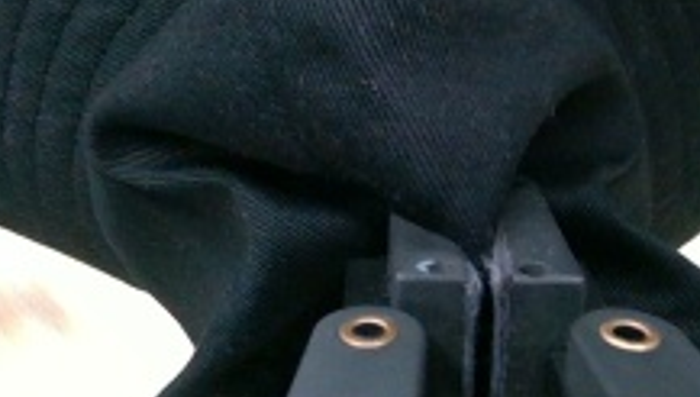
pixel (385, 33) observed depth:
8.0 centimetres
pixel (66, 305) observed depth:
44.0 centimetres
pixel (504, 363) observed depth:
7.9 centimetres
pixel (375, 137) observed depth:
8.2 centimetres
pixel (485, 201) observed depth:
8.4 centimetres
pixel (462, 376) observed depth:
8.0 centimetres
